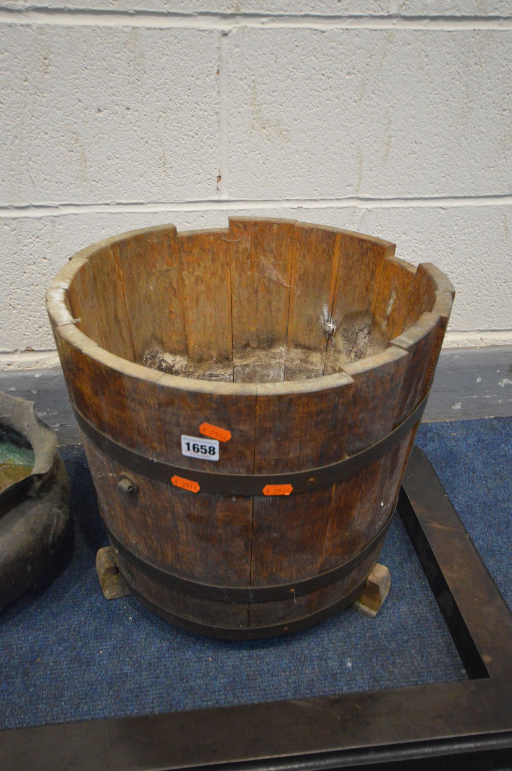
Between the point at column 9, row 569 and the wooden foot of bucket at column 373, row 591, what's the distance in centimeters? Write numbers in words.
forty-two centimetres
Say whether the wooden foot of bucket at column 373, row 591 is located less than 110 centimetres from the camera that shot this. Write 1 for yes and 0 for no.
1
What distance separates the point at column 95, row 636 from the point at column 193, row 132 in centimeters? Write numbers in words.
sixty-four centimetres
